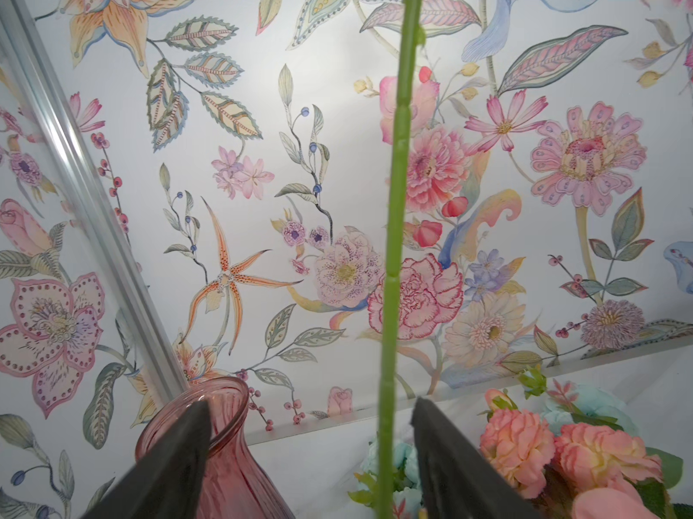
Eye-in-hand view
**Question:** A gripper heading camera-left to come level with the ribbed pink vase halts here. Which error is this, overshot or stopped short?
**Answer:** Stopped short.

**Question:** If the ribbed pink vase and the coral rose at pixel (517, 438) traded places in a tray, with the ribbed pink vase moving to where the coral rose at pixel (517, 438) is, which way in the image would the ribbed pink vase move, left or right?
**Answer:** Right.

